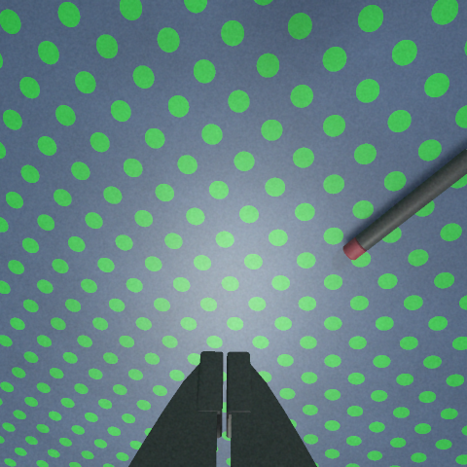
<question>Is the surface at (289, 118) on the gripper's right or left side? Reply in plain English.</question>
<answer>The surface at (289, 118) is positioned to the gripper's right.</answer>
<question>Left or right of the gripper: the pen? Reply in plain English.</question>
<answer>To reach the pen, the hand has to go right.</answer>
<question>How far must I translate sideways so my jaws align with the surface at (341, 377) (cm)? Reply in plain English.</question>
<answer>The sideways correction needed to align the end effector with the surface at (341, 377) is 7.0cm to the right.</answer>
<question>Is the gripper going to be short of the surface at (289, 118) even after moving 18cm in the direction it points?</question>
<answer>No</answer>
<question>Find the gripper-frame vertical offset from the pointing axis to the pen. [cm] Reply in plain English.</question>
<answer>The gripper-frame vertical offset from the gripper line to the pen comes out to 1.6cm up.</answer>
